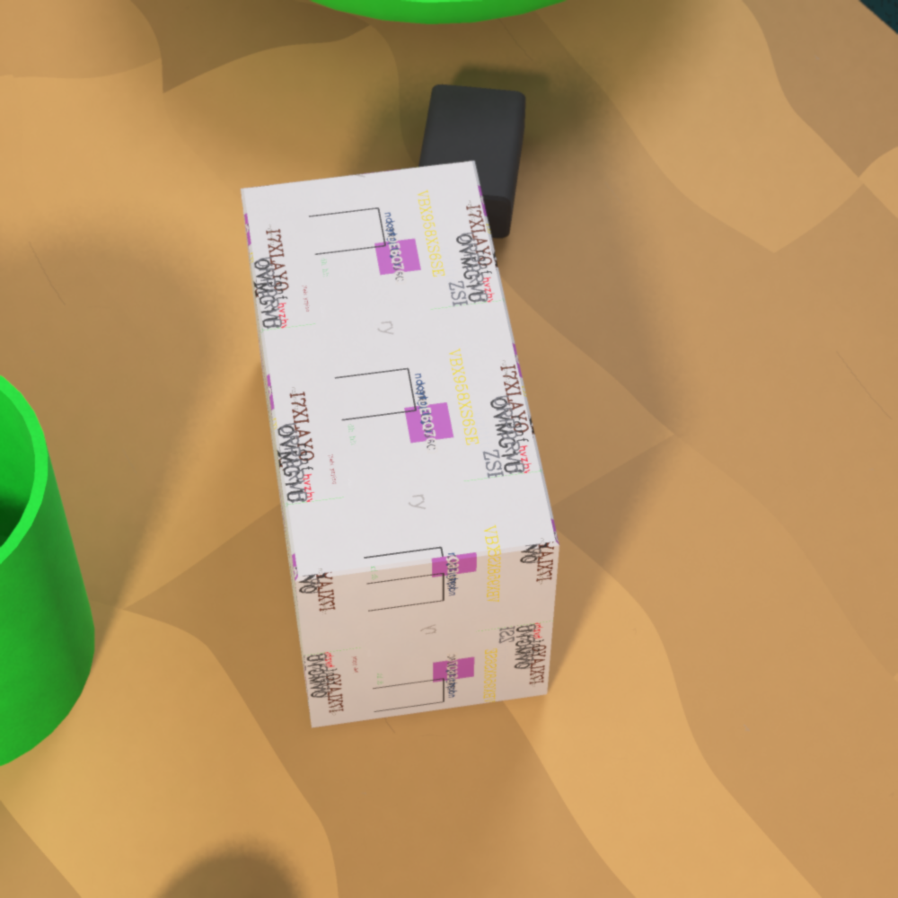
How far back from the lens is the charger at <481, 139>? Answer: About 66.4 centimeters from the camera.
The point at <363, 161> and the box at <400, 444>: which of them is farther from the lens? Answer: I think the point at <363, 161>.
What's the range from the camera to the point at <303, 534>? Answer: Somewhere near 51.7 centimeters.
Which has the lower depth value, the point at <633, 22> or the point at <334, 598>? Answer: The point at <334, 598> is nearer.
Guess how far the point at <552, 499> is from the lens. Answer: About 61.4 centimeters.
